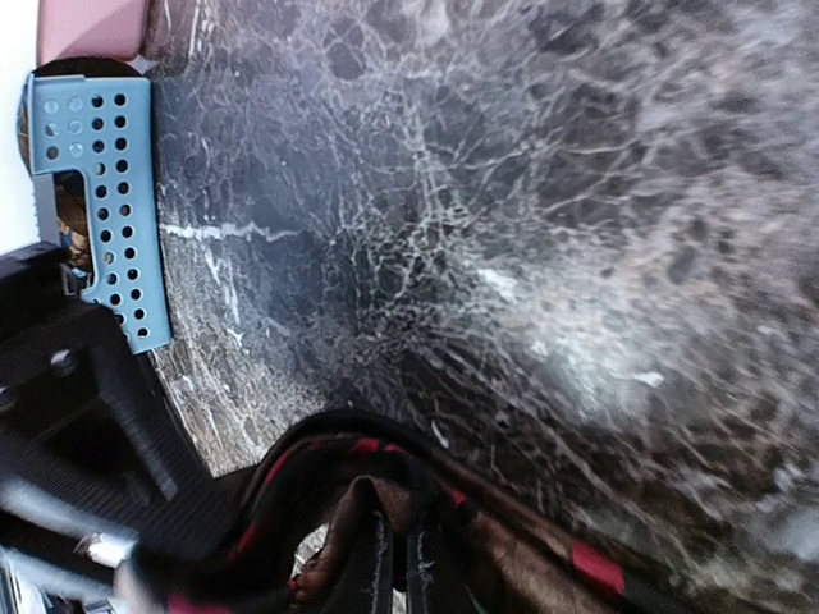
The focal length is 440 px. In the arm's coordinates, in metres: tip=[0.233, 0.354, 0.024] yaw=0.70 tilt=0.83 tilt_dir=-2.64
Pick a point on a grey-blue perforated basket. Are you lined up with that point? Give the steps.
Grey-blue perforated basket: pixel (90, 124)
Spot straight below the gripper: (441, 501)
Gap right in the image ~ -0.241 m
Gap up in the image ~ 0.126 m
Image right, in the arm's axes = (cos(yaw), sin(yaw)) = (cos(0.70), sin(0.70)) = (0.765, 0.644)
Image up, in the arm's axes = (-sin(yaw), cos(yaw)) = (-0.644, 0.765)
Move = gap right * image right + gap up * image up = -0.241 * (0.765, 0.644) + 0.126 * (-0.644, 0.765) = (-0.266, -0.059) m
Target = tip + move = (0.233, 0.354) + (-0.266, -0.059) = (-0.033, 0.295) m
Length of the move = sqrt((-0.266)**2 + (-0.059)**2) = 0.272 m
Lined up (within 0.02 m)? 0.272 >= 0.02, so no
